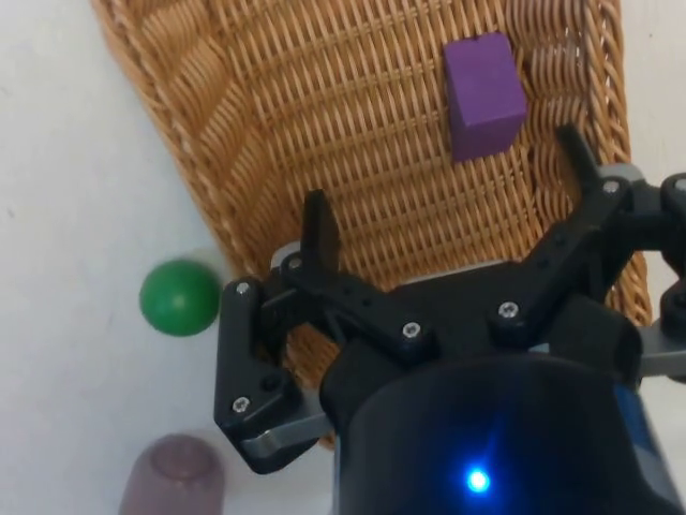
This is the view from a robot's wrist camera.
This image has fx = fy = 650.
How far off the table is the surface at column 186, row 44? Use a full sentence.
The surface at column 186, row 44 is 1.4 inches above the table.
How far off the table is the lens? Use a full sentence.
The lens's height over the table is 13.0 inches.
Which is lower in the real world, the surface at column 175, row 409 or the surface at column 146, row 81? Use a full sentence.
The one that's lower is the surface at column 175, row 409.
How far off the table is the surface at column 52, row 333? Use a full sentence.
Relative to the table, the height of the surface at column 52, row 333 is 0.0 inches.
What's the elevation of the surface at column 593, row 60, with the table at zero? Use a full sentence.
Relative to the table, the height of the surface at column 593, row 60 is 2.3 inches.
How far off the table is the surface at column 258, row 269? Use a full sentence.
Measured up from the table, the surface at column 258, row 269 is at 2.6 inches.
